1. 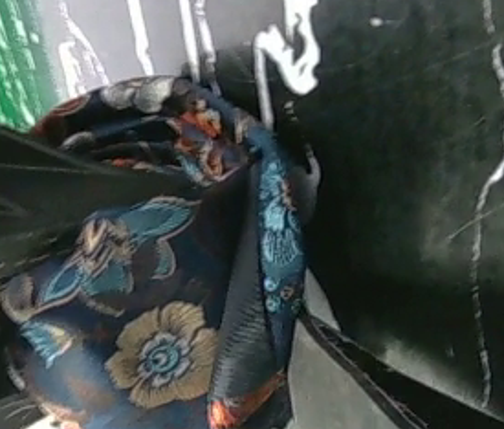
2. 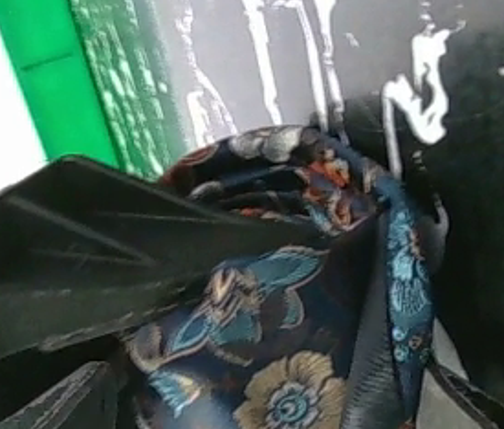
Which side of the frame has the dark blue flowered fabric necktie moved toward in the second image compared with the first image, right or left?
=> Right.
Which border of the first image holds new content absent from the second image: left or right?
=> Right.
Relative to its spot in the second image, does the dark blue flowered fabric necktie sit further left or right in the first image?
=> Left.
